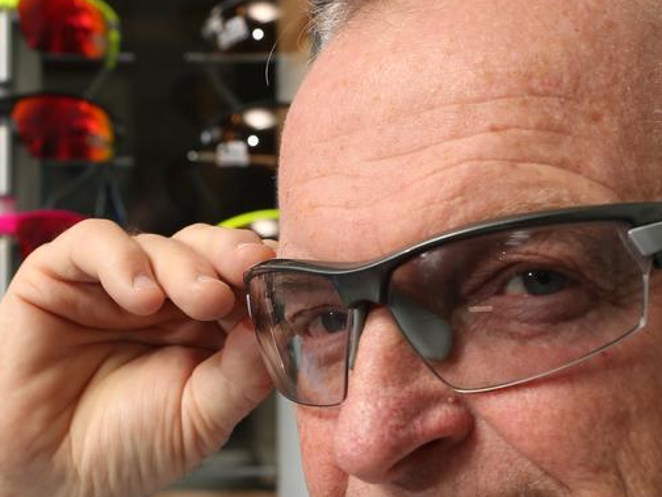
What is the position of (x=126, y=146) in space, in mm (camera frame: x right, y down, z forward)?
(-392, -196, 2617)

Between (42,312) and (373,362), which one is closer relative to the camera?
(373,362)

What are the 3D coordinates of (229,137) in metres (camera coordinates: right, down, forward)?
(-0.17, -0.19, 2.29)

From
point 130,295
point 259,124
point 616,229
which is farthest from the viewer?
point 259,124

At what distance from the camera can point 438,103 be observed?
96 cm

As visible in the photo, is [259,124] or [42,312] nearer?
[42,312]

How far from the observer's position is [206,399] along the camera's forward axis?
122 cm

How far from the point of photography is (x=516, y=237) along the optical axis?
0.92m

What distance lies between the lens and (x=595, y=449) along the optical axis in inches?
36.0

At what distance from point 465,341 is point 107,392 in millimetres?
443

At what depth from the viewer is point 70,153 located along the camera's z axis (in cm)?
230

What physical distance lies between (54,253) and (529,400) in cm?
46

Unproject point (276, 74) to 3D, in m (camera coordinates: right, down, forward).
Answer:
(-0.10, -0.32, 2.53)

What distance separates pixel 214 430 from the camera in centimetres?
123

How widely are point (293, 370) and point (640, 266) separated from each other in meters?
0.28

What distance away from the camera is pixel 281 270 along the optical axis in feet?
3.30

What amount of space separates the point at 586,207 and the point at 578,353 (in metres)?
0.10

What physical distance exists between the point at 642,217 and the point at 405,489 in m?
0.24

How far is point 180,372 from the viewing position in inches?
48.7

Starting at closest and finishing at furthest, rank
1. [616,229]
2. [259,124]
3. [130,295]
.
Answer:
[616,229]
[130,295]
[259,124]

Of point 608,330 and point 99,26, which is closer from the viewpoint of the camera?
point 608,330

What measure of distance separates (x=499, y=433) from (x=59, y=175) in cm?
193

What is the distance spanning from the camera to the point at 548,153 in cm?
94
